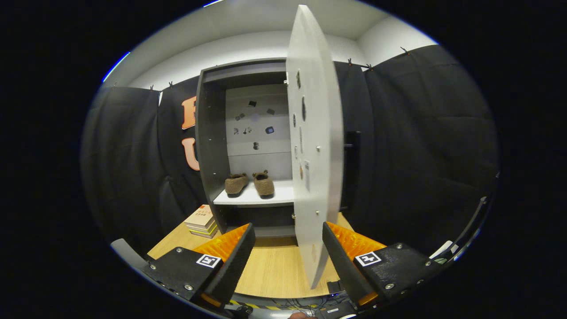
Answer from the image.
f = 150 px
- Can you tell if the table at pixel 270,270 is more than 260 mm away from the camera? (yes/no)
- Yes
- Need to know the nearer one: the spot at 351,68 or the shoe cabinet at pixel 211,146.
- The shoe cabinet at pixel 211,146
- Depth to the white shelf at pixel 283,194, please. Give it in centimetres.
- Around 56.6 cm
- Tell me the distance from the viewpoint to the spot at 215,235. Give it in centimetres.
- Around 64.8 cm
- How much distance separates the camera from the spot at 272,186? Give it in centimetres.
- Around 53.7 cm
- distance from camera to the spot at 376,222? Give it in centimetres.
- Around 91.0 cm
